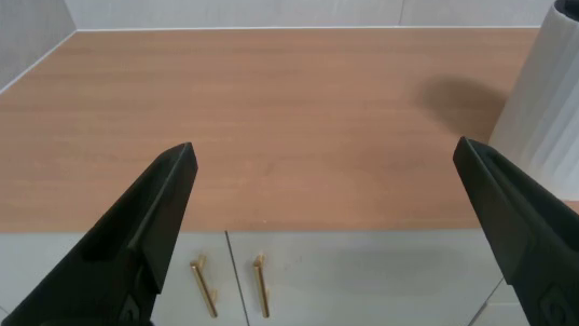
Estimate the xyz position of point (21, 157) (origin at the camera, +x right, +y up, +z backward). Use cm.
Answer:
(-37.3, 0.8, -49.1)

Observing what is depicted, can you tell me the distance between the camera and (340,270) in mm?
465

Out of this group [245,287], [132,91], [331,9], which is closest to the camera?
[245,287]

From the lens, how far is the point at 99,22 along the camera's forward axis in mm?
830

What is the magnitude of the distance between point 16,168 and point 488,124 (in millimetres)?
679

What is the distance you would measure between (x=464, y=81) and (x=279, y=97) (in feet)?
1.129

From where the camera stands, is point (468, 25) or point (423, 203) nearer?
point (423, 203)

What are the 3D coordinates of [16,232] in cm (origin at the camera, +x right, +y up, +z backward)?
(-30.8, -7.9, -39.8)

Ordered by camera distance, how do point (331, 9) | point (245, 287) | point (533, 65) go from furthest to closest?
point (331, 9) → point (245, 287) → point (533, 65)

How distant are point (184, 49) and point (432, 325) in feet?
2.428

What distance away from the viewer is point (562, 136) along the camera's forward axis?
1.190ft

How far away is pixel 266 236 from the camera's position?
0.400 metres

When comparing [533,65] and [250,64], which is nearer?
[533,65]

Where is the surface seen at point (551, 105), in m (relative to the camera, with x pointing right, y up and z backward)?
(0.278, 0.061, -0.359)

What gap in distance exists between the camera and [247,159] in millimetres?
479

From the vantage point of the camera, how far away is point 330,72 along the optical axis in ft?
2.170

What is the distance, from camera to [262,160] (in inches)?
18.76

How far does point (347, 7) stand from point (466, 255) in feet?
1.992

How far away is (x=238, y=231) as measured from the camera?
39.1 centimetres

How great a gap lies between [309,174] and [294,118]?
0.420 feet

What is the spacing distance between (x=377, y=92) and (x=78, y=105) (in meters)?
0.506

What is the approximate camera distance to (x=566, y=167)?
1.237ft

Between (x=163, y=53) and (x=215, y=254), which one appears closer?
(x=215, y=254)
